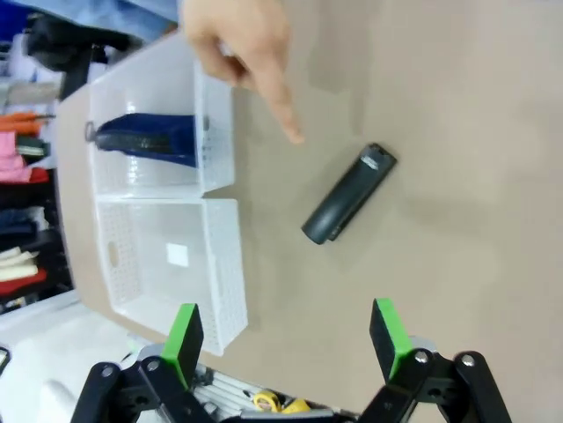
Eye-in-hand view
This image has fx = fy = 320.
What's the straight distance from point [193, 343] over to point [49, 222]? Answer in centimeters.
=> Point [193, 343] and point [49, 222] are 385.3 centimeters apart.
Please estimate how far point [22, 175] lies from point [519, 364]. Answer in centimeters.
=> Between point [22, 175] and point [519, 364], the distance is 204.4 centimeters.
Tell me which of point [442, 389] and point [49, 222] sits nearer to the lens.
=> Weighing point [442, 389] against point [49, 222] for camera distance, the nearer is point [442, 389].
